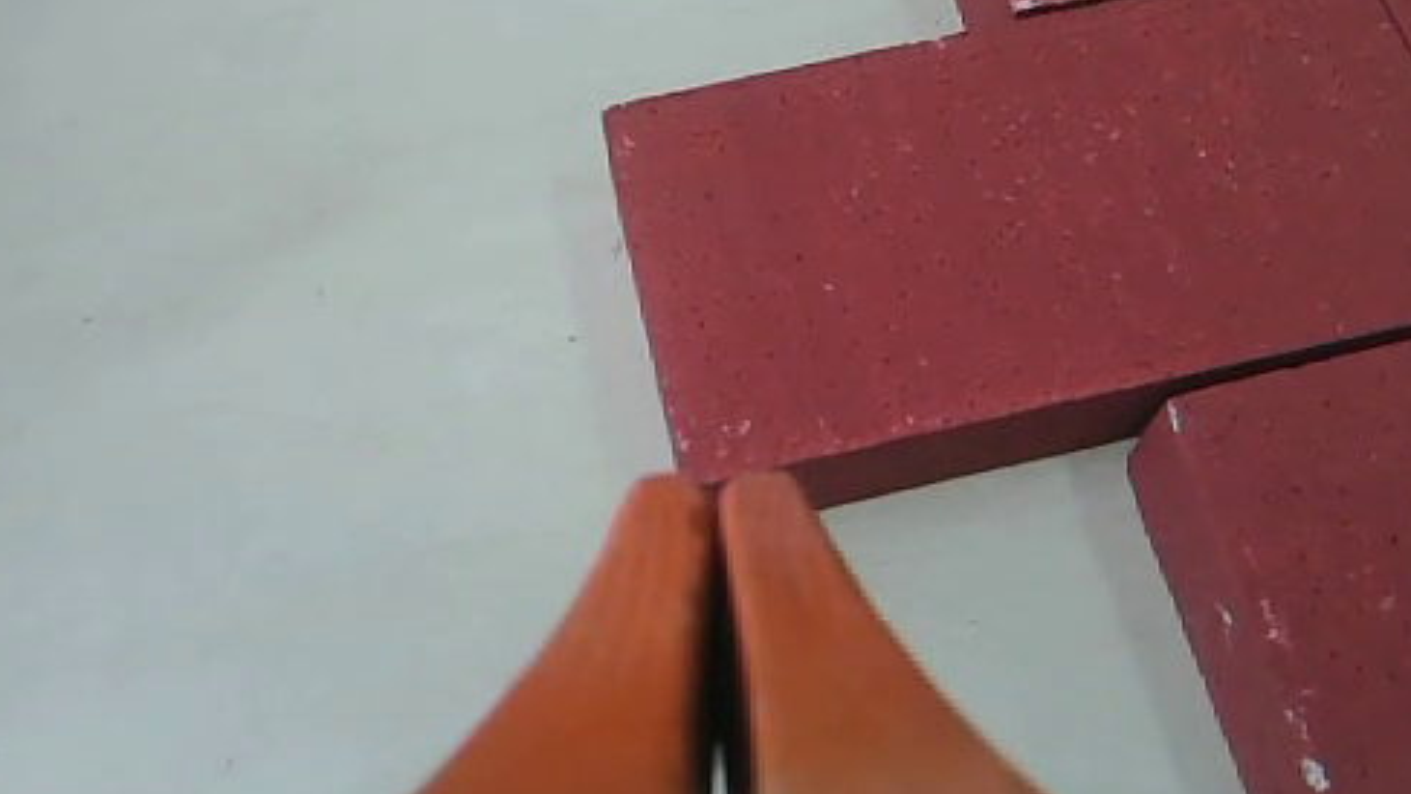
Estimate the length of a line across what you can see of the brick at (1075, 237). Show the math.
Actual span: about 12.4 cm
Edge pixels: (1030, 21), (1118, 435)
Span in the image = sqrt((1118 - 1030)^2 + (435 - 21)^2) = 423 px
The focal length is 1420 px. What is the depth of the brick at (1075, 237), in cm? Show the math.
Distance = focal length * actual span / span in the image = 1420 * 12.4 / 423 = 41.6 cm
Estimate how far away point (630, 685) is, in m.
0.084
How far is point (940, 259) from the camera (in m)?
0.394
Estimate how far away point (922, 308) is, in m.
0.387
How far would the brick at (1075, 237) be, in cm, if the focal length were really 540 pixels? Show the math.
Distance = focal length * actual span / span in the image = 540 * 12.4 / 423 = 15.8 cm
